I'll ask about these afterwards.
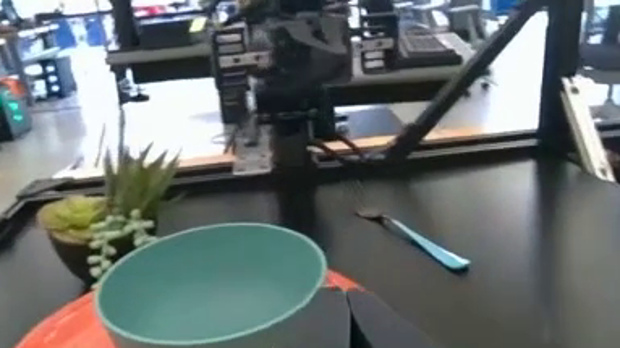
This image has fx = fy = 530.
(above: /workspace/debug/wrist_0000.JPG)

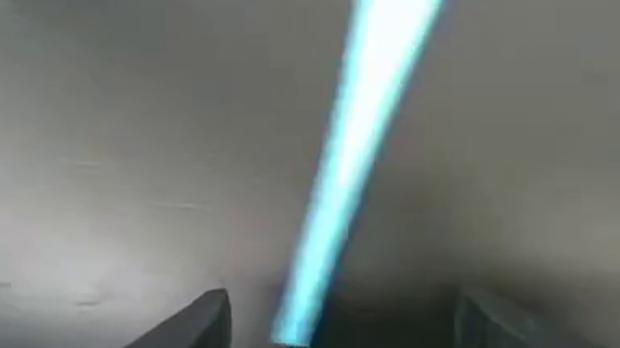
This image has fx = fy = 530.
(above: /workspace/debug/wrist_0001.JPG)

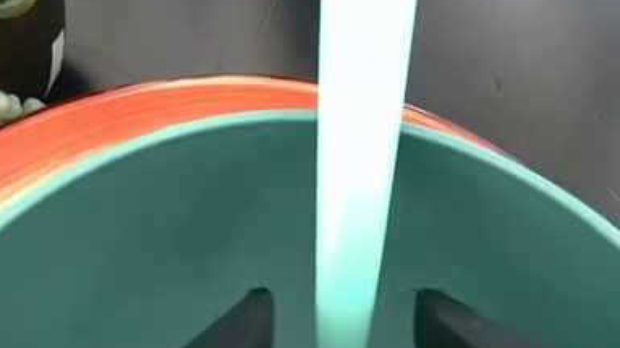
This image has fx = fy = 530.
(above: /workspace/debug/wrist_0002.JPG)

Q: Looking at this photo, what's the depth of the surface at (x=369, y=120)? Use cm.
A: approximately 8.7cm
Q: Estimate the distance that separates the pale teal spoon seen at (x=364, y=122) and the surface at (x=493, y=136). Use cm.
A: approximately 14.7cm
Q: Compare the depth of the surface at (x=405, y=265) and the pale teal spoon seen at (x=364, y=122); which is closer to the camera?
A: the pale teal spoon seen at (x=364, y=122)
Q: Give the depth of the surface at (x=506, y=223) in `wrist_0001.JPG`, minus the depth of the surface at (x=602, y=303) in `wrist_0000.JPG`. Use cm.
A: -27.5cm
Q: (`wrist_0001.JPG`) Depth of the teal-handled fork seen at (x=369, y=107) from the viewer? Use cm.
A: approximately 12.6cm
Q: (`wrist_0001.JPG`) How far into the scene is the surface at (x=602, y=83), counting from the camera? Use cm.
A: approximately 12.1cm
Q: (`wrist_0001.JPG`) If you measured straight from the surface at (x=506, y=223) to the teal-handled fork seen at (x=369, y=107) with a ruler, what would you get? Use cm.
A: approximately 4.2cm
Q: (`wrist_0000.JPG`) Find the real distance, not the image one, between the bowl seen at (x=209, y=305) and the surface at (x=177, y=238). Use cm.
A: approximately 5.5cm
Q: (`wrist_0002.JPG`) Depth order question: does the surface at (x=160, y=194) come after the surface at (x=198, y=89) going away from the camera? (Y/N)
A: N
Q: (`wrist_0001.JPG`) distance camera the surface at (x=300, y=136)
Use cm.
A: approximately 13.1cm
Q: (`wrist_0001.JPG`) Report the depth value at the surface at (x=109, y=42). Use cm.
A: approximately 14.3cm
